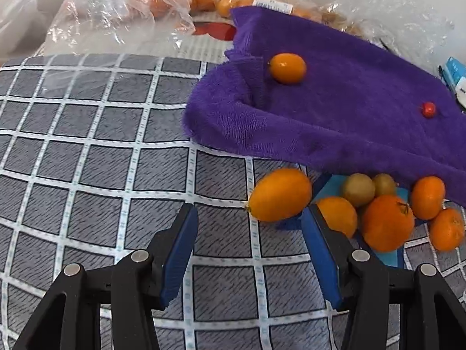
Question: If the robot picked up the grid-patterned cover at (76,172), would it need to carry it left or right to reach the small orange fruit at (337,210)?
Answer: right

Question: In the photo, is the purple cloth at (352,117) further right or further left than the grid-patterned cover at (76,172)?
Answer: right

Question: Horizontal direction for moving the grid-patterned cover at (76,172) to the oval orange fruit at (283,193)? (left/right)
Answer: right

Question: Using the purple cloth at (352,117) as the anchor, which vertical direction in the image is the oval orange fruit at (283,193)? Answer up or down.
Answer: down

Question: To place the grid-patterned cover at (76,172) at the purple cloth at (352,117), would a person move it down or up in the picture?
Answer: up

Question: Toward the small orange fruit at (337,210): does the purple cloth at (352,117) go closer to the camera or farther from the camera?
Answer: closer

Question: Okay, so there's the oval orange fruit at (283,193). Is the purple cloth at (352,117) farther from the camera than that, or closer?
Answer: farther

Question: Is the oval orange fruit at (283,193) too wide to fit between the fingers when they open to 0.018m? True or false?
Answer: true

